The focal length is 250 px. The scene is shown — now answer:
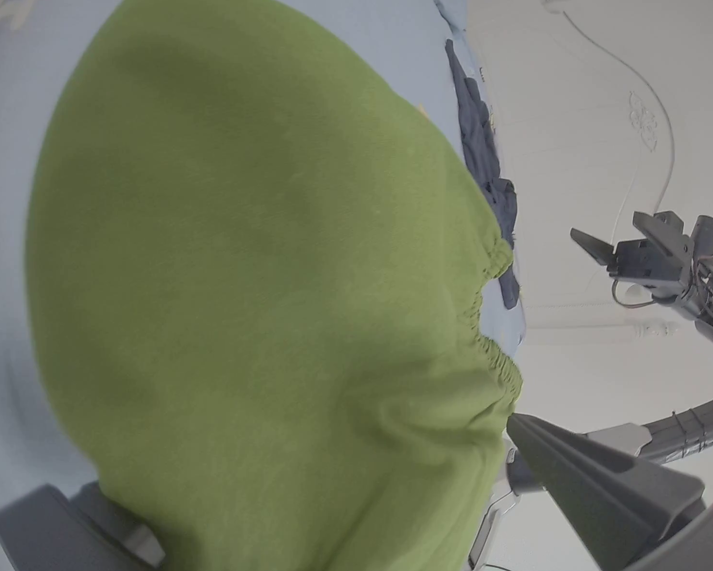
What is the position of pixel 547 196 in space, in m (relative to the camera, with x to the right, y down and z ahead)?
(0.626, -0.307, 0.660)

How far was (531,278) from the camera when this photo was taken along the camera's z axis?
72.5cm

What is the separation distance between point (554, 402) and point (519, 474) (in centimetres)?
57.7

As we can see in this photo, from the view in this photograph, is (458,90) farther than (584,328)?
No

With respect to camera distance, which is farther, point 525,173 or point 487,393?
point 525,173

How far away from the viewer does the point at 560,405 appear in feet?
2.099

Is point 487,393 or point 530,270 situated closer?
point 487,393

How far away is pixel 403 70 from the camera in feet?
0.668

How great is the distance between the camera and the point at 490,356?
0.525ft

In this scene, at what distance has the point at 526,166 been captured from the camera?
69.1cm

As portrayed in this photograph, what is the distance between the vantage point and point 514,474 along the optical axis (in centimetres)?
29.3

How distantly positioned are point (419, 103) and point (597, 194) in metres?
0.771

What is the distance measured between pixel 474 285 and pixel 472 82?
0.609 m

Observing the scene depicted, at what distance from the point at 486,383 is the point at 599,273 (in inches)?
32.29

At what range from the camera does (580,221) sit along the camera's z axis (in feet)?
1.956

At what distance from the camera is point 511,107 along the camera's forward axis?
68.5 centimetres

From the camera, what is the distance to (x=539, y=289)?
0.708 m

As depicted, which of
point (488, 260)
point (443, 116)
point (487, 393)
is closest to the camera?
point (487, 393)

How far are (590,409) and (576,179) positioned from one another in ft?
2.596

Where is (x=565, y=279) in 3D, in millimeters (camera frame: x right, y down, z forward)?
(680, -24, 646)

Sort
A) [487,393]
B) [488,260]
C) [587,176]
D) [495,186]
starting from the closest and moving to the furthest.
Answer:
[487,393], [488,260], [495,186], [587,176]

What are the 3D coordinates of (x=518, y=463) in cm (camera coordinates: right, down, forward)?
(25.9, 29.7, 30.1)

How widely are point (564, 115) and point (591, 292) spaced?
621 millimetres
